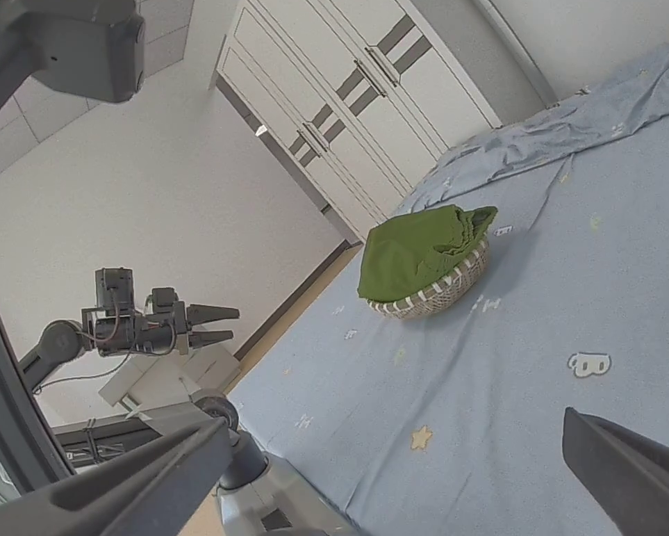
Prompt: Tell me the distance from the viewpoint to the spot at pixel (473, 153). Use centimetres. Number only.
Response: 116.5

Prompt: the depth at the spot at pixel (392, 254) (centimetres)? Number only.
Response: 68.2

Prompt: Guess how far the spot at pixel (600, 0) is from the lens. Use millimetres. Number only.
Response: 1070

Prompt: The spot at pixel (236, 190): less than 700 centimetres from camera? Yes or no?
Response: yes

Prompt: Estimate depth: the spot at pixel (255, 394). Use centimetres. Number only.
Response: 102.6

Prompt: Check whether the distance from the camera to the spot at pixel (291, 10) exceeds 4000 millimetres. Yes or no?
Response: no

